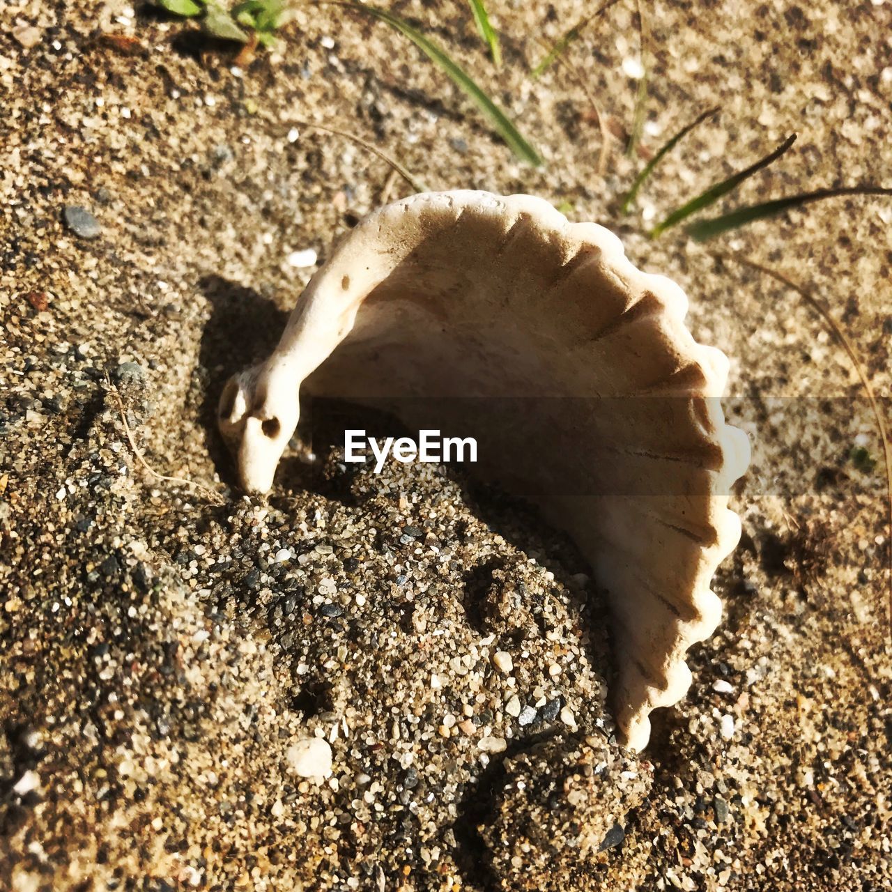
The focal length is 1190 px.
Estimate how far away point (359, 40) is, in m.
0.174
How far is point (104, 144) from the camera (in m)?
0.156
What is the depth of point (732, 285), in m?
0.179
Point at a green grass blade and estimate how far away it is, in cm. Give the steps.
Position in the image: (718, 190)
Edge pixels: (650, 235), (795, 140)
Size in the image = √((795 − 650)² + (235 − 140)²) = 173 px
Physical size ≈ 2.4 cm
Distance from the camera = focal length × physical size / size in the image = 1190 × 2.4 / 173 = 16.5 cm
